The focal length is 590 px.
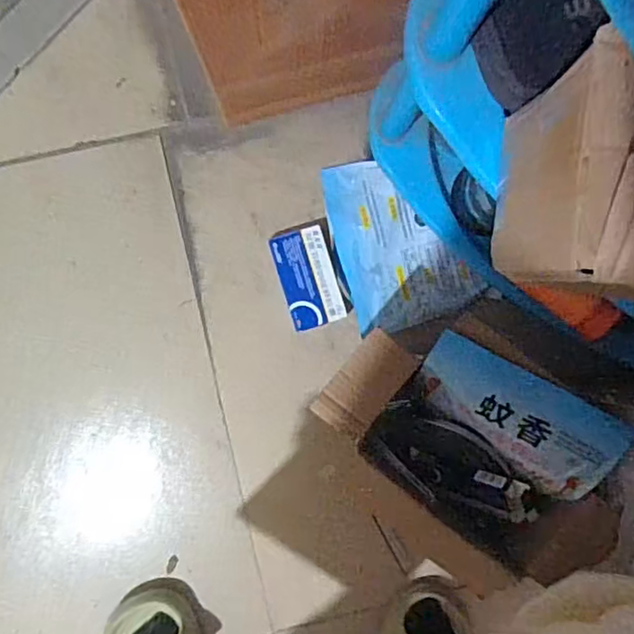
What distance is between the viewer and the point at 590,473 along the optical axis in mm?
556

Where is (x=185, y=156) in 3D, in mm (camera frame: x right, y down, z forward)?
(-151, -184, 675)

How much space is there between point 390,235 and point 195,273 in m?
0.228

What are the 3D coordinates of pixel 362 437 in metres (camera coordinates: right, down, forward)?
(0.043, 0.113, 0.560)

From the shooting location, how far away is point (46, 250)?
673 millimetres

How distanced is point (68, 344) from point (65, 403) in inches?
2.65

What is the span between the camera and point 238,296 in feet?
2.262

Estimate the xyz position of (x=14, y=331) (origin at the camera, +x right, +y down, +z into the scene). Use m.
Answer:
(-0.348, 0.016, 0.683)

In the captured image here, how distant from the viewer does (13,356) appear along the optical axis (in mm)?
685

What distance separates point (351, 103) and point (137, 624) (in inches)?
25.18

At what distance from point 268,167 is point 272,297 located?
0.494ft

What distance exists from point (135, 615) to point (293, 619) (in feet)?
0.595

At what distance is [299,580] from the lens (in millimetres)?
707

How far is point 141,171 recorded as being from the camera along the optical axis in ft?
2.204

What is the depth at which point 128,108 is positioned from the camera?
0.668 meters

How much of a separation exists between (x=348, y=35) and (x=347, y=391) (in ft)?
1.258

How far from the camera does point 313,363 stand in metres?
0.699

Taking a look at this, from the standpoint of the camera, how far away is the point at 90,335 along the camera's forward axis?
681 mm
